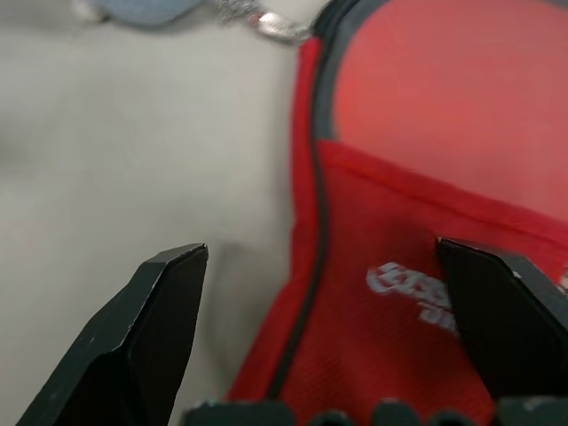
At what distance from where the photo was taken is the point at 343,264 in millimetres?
99

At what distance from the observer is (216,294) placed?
112mm

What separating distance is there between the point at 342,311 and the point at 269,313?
0.02m

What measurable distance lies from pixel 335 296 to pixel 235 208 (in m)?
0.05

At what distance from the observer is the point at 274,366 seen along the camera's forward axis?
0.285ft

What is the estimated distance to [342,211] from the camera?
0.350 feet

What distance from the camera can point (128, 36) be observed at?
0.522ft

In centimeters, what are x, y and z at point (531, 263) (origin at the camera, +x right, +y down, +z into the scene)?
(5.3, 1.1, 7.3)

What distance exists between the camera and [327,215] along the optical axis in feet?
0.35

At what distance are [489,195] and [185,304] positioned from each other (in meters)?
0.11

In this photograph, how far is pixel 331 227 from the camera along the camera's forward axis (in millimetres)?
104

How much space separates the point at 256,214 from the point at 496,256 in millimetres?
75

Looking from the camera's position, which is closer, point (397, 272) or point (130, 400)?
point (130, 400)

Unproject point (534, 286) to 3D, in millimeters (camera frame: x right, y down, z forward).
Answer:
(49, 14, 67)

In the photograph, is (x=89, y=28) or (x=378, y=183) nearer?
(x=378, y=183)

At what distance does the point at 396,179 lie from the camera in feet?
0.36

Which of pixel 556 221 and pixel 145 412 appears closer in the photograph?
pixel 145 412

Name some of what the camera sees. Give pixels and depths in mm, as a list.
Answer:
- white logo (417,294): 96 mm
